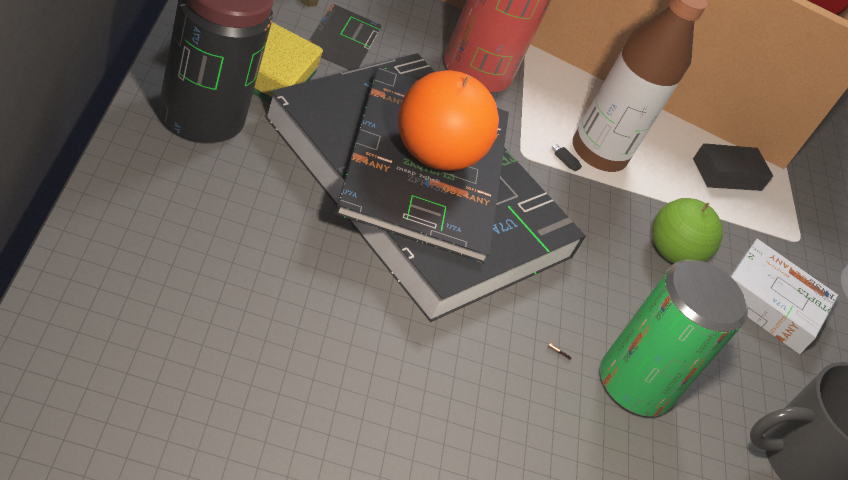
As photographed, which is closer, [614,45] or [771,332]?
[771,332]

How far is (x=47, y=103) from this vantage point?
32.17 inches

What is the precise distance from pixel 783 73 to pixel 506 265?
393 millimetres

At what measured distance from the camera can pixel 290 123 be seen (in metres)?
0.928

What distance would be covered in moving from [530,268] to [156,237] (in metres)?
0.305

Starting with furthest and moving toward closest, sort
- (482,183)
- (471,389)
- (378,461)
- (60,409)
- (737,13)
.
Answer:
(737,13) → (482,183) → (471,389) → (378,461) → (60,409)

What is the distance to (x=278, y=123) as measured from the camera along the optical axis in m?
0.942

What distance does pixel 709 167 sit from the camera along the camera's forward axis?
1.080 meters

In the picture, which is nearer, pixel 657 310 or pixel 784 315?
pixel 657 310

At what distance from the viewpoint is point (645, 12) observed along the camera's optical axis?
1085mm

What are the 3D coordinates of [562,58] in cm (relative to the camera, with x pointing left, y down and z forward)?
(-14.5, -19.0, 114.9)

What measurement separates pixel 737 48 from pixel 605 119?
0.172 meters

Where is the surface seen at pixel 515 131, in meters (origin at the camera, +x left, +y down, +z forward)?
(-0.087, -0.104, 1.049)

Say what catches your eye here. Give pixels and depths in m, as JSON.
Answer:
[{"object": "mug", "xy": [809, 430], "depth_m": 0.833}, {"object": "box", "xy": [732, 167], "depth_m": 1.078}]

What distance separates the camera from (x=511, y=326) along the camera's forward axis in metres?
0.882

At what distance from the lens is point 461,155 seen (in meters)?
0.875

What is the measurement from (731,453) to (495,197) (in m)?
0.278

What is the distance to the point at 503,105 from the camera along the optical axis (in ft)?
3.510
